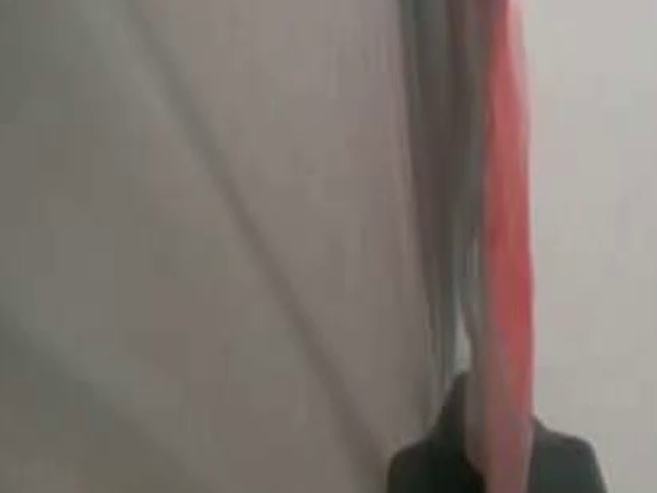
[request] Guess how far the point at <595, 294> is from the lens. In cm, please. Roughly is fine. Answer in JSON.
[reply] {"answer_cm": 57}
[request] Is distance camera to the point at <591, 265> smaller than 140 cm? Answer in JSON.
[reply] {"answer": true}
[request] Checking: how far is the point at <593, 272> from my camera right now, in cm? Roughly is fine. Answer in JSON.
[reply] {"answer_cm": 57}
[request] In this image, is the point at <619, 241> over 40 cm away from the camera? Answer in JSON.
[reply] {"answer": true}
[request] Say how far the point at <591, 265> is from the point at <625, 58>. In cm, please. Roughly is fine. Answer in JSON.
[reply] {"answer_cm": 12}
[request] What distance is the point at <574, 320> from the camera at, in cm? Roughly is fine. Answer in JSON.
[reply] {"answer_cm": 58}
